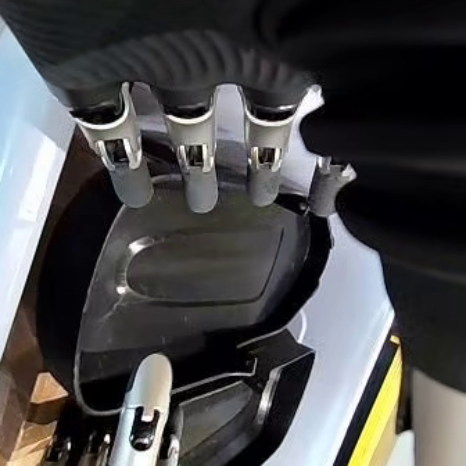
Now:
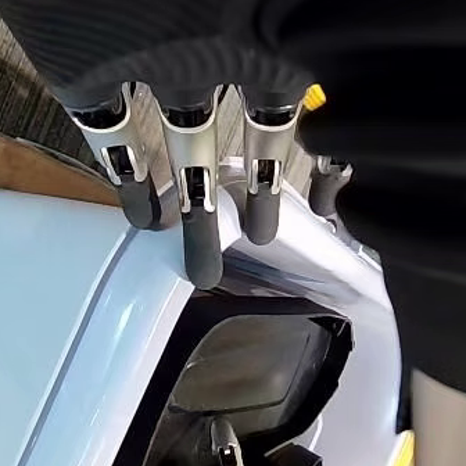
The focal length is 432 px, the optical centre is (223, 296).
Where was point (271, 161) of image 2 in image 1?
on the gripper
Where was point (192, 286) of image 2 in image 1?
moved
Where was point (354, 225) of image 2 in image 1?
on the gripper
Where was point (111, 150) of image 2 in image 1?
on the gripper
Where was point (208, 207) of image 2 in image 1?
moved
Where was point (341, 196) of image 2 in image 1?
on the gripper
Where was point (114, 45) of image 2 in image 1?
on the gripper
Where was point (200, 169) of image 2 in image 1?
on the gripper
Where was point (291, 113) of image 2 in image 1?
on the gripper
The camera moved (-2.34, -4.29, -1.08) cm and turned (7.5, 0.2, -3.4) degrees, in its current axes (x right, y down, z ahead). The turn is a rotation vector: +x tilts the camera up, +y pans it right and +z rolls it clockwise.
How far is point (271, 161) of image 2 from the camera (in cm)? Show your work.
Same point in image 1: it moves with the camera, so can't triangulate
Depth by eye ≈ 13.0 cm
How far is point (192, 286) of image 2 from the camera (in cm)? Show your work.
Same point in image 1: it moved, so can't triangulate
Depth by eye ≈ 13.7 cm
